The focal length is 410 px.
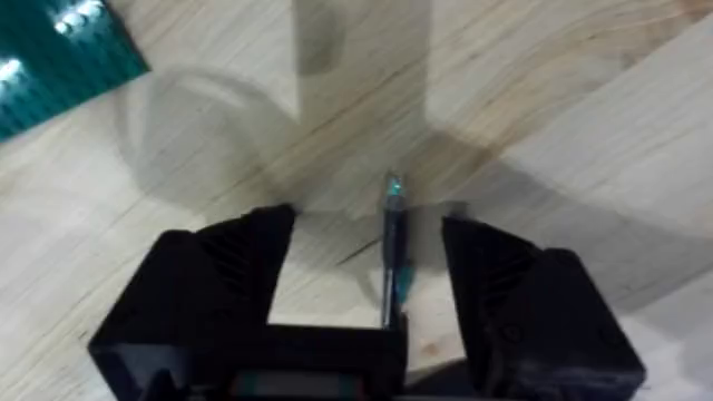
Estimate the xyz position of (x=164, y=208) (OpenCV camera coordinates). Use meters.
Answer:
(-0.097, 0.007, 0.201)

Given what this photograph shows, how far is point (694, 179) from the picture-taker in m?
0.205

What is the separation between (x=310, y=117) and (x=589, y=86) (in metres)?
0.126

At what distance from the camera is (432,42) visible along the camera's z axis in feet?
0.561

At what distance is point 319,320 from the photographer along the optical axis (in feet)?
0.776

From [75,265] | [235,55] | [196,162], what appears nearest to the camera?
[235,55]

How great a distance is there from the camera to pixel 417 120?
7.30 inches

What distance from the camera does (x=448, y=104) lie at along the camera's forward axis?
18.3 centimetres

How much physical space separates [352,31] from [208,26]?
58 millimetres

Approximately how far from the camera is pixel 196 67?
0.171m

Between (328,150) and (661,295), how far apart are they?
213mm

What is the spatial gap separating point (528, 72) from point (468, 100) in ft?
0.091

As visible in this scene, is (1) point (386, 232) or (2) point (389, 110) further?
(1) point (386, 232)

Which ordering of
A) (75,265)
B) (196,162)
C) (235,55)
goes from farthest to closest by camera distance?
(75,265)
(196,162)
(235,55)

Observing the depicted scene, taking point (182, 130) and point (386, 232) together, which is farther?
point (386, 232)

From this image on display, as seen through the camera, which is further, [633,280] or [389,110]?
[633,280]

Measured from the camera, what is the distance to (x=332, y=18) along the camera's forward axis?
16.5 centimetres

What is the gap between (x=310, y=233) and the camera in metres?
0.210

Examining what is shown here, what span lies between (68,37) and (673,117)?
265 millimetres

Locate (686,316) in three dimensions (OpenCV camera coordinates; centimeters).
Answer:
(19.8, 7.5, 24.7)

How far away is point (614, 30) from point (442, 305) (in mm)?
160

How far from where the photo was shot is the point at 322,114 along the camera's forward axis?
182mm

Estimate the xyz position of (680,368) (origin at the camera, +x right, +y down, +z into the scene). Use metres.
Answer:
(0.210, 0.115, 0.268)
